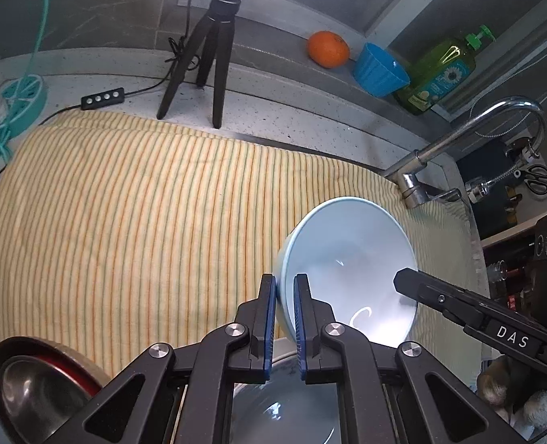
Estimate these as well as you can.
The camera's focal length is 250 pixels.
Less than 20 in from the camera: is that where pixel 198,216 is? yes
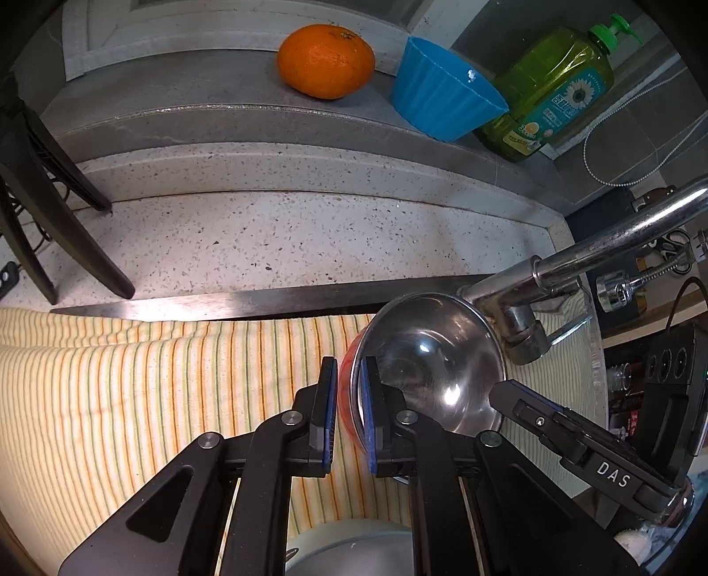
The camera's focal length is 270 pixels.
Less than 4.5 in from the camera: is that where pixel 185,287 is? no
